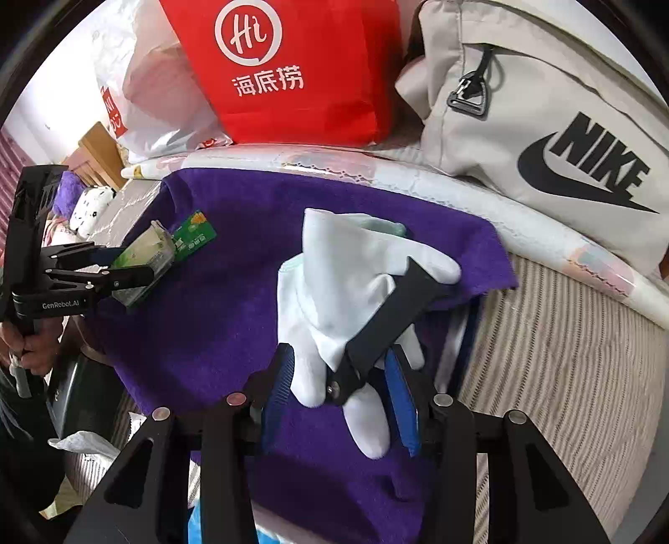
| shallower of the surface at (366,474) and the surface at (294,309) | surface at (366,474) |
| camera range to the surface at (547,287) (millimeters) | 157 |
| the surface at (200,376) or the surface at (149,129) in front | surface at (200,376) |
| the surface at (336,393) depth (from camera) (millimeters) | 137 |
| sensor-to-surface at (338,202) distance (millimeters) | 185 |
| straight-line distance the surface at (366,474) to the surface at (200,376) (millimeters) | 132 |
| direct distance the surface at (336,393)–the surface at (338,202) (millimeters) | 132 |
